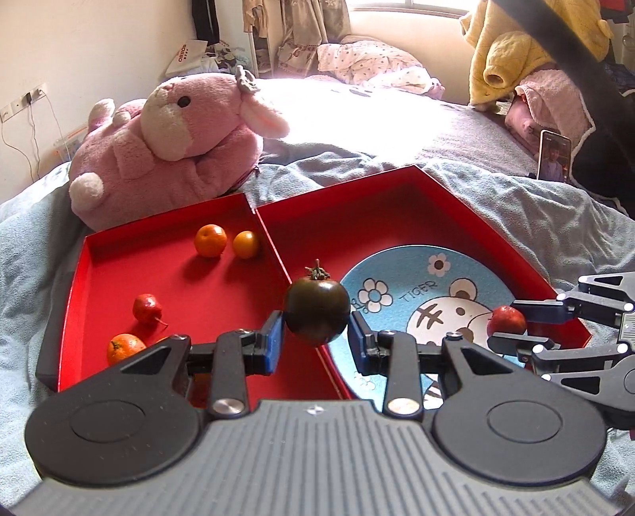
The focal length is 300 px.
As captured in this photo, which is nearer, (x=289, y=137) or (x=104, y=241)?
(x=104, y=241)

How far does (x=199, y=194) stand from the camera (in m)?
0.439

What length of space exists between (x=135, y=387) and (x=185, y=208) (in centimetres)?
34.2

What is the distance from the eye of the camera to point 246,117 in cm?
43.5

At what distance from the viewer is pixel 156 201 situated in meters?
0.403

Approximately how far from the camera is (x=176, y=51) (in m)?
1.733

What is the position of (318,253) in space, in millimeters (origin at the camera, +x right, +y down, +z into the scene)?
(3, 5, 350)

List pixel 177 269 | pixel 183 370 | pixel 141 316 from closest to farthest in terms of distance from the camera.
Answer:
1. pixel 183 370
2. pixel 141 316
3. pixel 177 269

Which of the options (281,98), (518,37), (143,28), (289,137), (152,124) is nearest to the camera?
(152,124)

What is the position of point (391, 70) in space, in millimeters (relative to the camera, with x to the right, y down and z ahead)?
(487, -1168, 1642)

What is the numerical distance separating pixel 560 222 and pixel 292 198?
41.3 centimetres

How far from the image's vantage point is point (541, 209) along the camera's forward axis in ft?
1.164

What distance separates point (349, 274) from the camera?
0.301m

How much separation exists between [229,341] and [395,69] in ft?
6.620

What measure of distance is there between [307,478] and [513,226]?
43.6 cm

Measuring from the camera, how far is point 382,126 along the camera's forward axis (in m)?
0.774

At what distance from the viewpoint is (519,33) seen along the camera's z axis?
2.078ft

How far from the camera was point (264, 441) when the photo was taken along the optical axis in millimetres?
45

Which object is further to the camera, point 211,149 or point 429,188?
point 211,149

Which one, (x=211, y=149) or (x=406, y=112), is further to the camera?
(x=406, y=112)

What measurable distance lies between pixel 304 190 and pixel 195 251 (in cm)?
19.6

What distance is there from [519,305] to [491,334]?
35 millimetres

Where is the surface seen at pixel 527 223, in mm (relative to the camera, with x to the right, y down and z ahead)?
(310, -38, 356)
